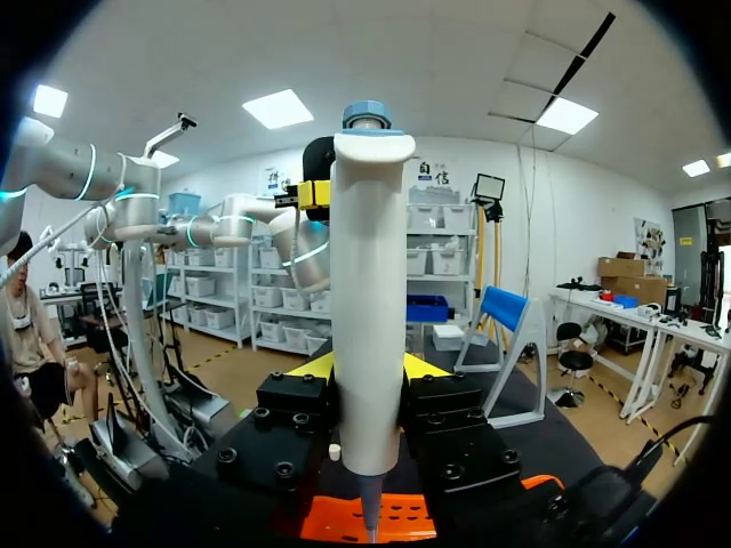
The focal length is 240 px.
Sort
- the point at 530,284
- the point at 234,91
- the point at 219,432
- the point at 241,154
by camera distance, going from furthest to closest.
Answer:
the point at 241,154 > the point at 530,284 > the point at 234,91 > the point at 219,432

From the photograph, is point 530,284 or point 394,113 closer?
point 394,113

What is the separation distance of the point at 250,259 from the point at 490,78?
298.9 cm

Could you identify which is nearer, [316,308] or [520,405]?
[520,405]

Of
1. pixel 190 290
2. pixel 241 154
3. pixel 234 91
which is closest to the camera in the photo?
pixel 234 91

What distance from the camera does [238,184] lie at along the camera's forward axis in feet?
10.139

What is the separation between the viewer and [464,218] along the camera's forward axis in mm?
2069

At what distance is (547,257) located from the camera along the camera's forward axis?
7.895 feet

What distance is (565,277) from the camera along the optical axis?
7.730ft

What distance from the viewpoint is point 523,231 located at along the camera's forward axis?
2.447 meters

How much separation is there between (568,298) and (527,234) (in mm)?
958

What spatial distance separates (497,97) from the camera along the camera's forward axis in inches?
63.90

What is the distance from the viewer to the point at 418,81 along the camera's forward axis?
5.308ft

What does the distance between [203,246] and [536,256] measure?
10.279ft

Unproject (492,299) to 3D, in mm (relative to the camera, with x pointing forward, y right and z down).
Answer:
(555, 311, 85)

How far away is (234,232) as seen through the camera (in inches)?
27.57

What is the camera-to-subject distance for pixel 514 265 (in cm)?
247.5

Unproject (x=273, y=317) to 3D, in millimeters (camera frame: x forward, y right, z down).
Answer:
(2800, -1214, 644)

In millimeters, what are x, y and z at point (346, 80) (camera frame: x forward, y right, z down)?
(1644, -210, -1629)

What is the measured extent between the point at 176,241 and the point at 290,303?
68.34 inches

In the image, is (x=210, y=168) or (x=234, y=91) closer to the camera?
(x=234, y=91)

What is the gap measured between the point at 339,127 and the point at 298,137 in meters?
0.601

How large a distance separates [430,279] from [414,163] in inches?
57.17
